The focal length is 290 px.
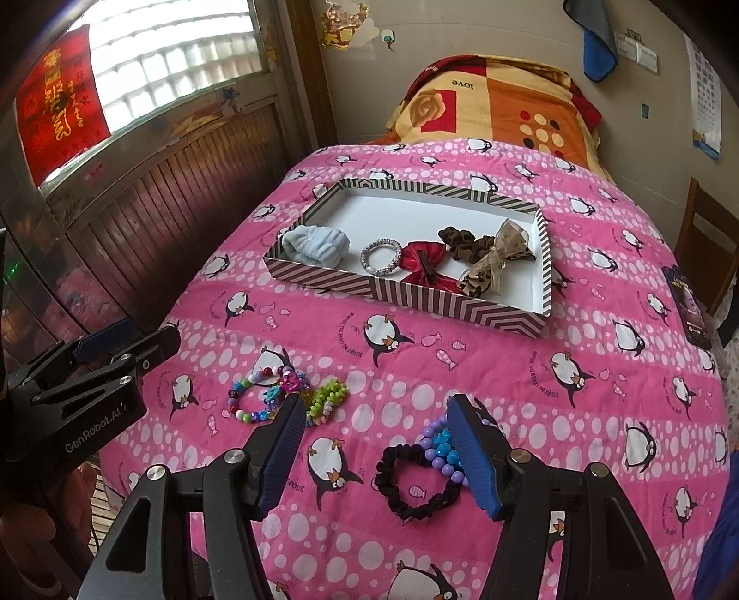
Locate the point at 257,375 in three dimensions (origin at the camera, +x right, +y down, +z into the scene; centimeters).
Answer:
(-11.3, 4.8, 26.4)

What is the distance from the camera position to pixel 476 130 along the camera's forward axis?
49.6 centimetres

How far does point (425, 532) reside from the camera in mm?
166

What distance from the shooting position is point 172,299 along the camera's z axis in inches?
18.44

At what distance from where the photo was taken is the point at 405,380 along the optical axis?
9.78 inches

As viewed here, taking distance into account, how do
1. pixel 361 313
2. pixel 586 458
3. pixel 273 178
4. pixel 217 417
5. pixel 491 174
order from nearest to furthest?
1. pixel 586 458
2. pixel 217 417
3. pixel 361 313
4. pixel 491 174
5. pixel 273 178

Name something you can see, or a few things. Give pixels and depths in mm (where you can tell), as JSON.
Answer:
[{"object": "striped box", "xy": [324, 282], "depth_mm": 317}, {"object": "black scrunchie", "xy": [416, 502], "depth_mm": 183}, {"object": "green bead bracelet", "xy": [329, 396]}, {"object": "purple-and-blue bead bracelet", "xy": [439, 446]}, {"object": "multicolour bead bracelet", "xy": [240, 410]}, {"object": "red bow", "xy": [423, 263], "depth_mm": 306}]

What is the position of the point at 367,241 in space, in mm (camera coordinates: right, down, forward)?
(-5, -116, 373)

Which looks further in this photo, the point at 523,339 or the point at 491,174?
the point at 491,174

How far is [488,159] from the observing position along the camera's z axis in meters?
0.465

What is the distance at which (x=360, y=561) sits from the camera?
157mm

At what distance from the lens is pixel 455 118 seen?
0.508 m

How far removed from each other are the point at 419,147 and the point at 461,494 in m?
0.627

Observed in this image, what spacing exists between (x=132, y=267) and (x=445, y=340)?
516 mm

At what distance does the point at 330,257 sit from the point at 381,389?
0.167 meters

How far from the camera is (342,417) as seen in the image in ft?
0.771

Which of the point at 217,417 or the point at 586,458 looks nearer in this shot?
the point at 586,458

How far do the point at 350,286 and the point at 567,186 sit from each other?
0.473 metres
